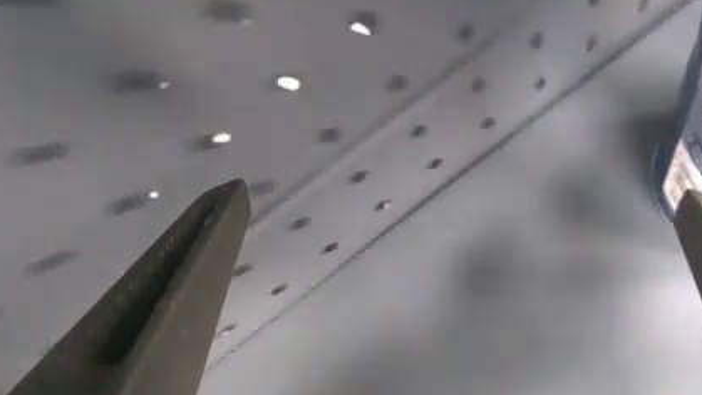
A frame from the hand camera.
Prompt: is the camera less than 12 cm away from the point at (x=572, y=292)
Write 1 for yes and 0 for no.
Response: 0

Prompt: how far the pegboard at (x=82, y=29) from the point at (x=630, y=32)
I need it in centimeters. Digits only.
Response: 19.3

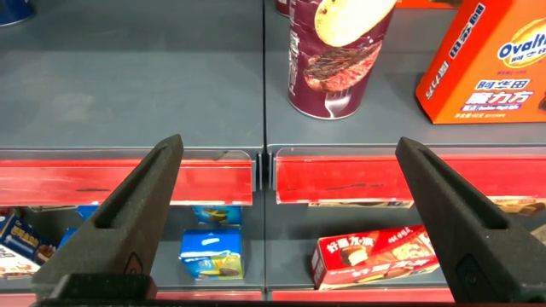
Prompt: is the camera less than 40 cm away from the point at (x=140, y=151)
Write 1 for yes and 0 for no.
Response: 1

Prompt: how far the point at (x=78, y=189) from the shelf at (x=127, y=94)
I need it in centimeters. Digits only.
Response: 9.4

